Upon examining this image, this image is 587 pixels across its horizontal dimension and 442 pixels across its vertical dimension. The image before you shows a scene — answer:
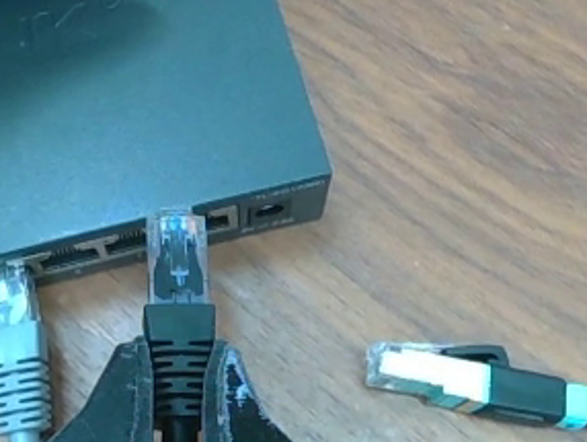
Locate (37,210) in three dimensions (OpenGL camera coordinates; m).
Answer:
(-0.052, 0.002, -0.160)

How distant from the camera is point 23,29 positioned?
174 millimetres

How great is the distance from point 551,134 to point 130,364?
0.392ft

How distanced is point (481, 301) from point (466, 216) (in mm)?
20

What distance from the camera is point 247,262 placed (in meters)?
0.184

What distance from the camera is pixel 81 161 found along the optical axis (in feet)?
0.540

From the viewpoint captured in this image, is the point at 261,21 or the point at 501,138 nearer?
the point at 261,21

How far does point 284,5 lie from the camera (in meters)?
0.209

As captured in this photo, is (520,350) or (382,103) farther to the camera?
(382,103)

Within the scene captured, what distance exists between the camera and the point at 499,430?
0.174m

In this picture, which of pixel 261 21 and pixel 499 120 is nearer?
pixel 261 21

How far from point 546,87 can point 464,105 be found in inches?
0.80

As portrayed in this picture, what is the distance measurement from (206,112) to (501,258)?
0.074 metres

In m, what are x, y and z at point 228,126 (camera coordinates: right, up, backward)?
(-0.014, 0.019, -0.168)

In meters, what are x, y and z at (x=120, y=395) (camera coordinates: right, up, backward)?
(-0.025, -0.025, -0.112)

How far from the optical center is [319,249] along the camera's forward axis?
18.6 cm

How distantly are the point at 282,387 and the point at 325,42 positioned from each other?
0.284 feet

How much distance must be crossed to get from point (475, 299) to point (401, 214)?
25 mm

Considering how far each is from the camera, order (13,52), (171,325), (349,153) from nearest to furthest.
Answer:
(171,325) < (13,52) < (349,153)

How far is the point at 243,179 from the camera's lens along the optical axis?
164mm

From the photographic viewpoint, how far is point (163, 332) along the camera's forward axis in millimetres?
139

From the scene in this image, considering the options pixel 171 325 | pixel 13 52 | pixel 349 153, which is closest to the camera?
pixel 171 325

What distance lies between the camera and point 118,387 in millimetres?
116
